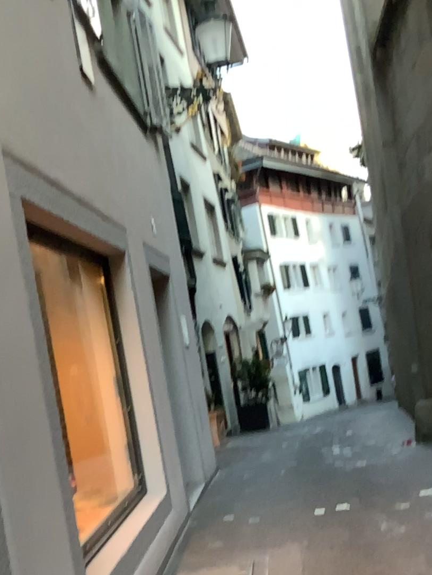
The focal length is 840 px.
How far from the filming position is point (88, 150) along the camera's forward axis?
198 inches

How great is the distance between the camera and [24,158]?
3599 mm

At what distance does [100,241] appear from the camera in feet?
15.9

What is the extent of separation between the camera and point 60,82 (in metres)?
4.61

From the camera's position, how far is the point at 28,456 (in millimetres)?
2801
